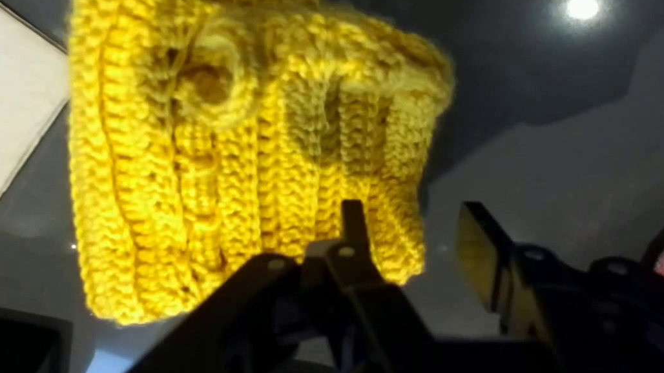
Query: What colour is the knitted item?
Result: Yellow
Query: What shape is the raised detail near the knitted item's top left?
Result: Round, like a ring
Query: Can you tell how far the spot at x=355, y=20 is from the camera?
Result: 16.6 cm.
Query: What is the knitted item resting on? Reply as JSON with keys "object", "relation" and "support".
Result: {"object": "knitted item", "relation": "on", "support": "dark shiny surface"}
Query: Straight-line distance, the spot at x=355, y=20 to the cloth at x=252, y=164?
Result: 6.2 cm.
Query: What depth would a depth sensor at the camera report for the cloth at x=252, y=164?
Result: 16.8 cm.
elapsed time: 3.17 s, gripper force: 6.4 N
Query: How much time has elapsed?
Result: The elapsed time is 3.17 s.
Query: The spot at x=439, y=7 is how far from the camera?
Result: 21.0 cm.
